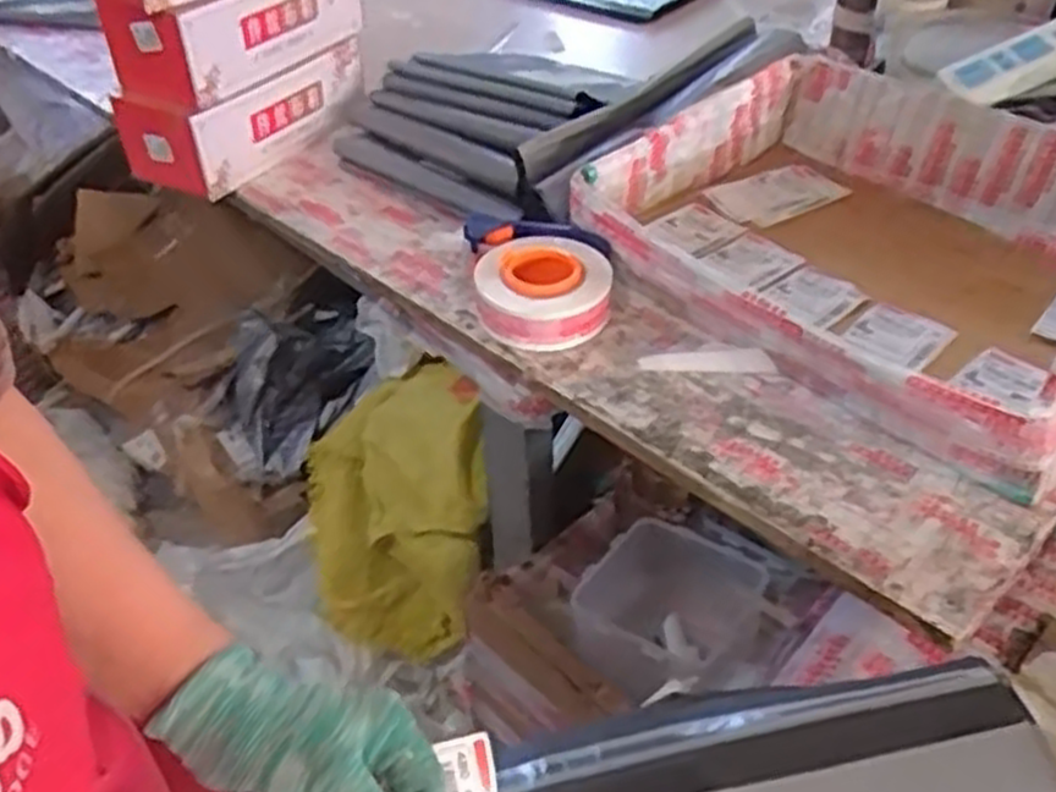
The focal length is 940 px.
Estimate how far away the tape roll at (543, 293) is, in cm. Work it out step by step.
Endpoints: (472, 279), (613, 279)
Real span ≈ 14.0 cm
Apparent span = 613 - 472 = 141 px
Distance from the camera = focal length * real span / apparent span = 940 * 14.0 / 141 = 93.3 cm
